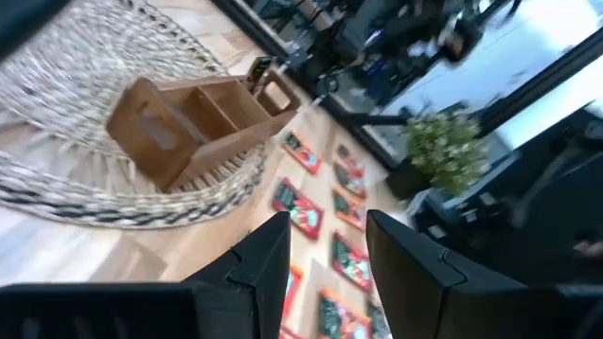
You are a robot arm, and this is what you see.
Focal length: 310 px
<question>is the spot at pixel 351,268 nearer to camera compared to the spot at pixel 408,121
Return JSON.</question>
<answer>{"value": true}</answer>
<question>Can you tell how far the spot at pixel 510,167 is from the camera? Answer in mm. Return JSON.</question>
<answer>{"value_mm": 2361}</answer>
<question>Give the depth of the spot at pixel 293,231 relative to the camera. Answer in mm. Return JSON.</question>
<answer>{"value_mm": 365}</answer>
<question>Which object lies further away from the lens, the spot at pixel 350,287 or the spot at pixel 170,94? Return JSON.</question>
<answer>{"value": "spot at pixel 350,287"}</answer>
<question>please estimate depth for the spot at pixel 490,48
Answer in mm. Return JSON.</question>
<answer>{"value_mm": 4064}</answer>
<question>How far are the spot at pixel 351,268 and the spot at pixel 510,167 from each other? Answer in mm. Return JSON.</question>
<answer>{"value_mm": 2514}</answer>
